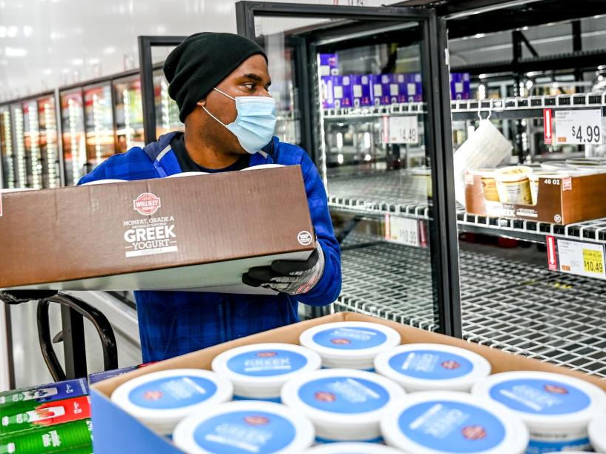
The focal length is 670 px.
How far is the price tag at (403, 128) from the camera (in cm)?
353.7
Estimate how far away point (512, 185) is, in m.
2.89
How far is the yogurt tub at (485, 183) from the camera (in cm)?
303.9
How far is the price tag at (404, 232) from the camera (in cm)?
360.2
